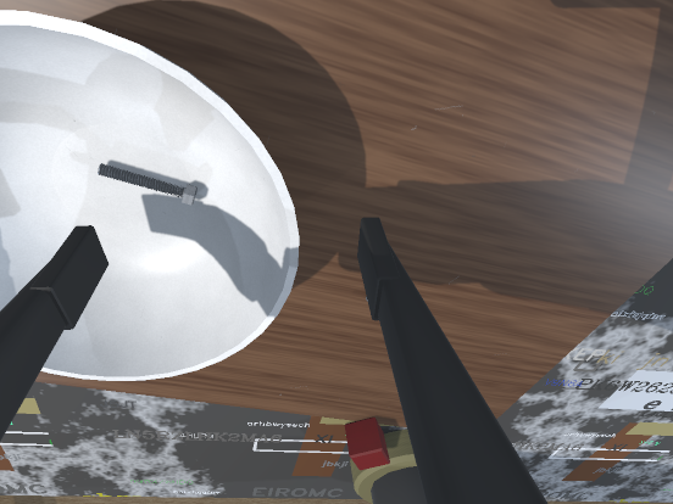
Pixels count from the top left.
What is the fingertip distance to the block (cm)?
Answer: The block is 20.5 centimetres away.
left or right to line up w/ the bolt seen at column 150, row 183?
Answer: Left, I think.
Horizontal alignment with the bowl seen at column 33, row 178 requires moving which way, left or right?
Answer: The bowl? left.
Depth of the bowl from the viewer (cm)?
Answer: That's 15.5 centimetres.
